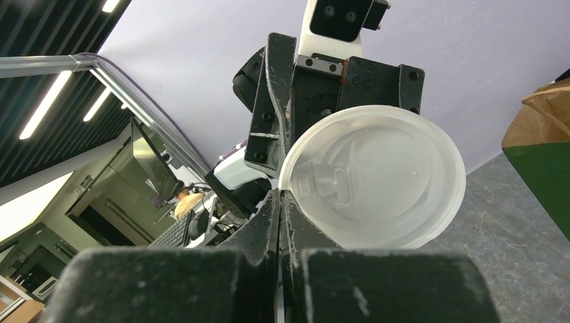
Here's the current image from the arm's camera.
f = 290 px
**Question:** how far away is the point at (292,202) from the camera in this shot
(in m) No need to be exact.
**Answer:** Approximately 0.12 m.

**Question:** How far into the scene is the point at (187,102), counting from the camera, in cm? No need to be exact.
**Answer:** Approximately 85 cm.

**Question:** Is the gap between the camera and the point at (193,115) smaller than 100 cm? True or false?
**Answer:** True.

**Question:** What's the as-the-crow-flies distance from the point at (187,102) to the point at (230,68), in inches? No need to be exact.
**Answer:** Approximately 7 in.

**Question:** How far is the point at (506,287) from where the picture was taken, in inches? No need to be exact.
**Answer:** Approximately 18 in.

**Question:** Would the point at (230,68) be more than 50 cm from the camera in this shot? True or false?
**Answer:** True.

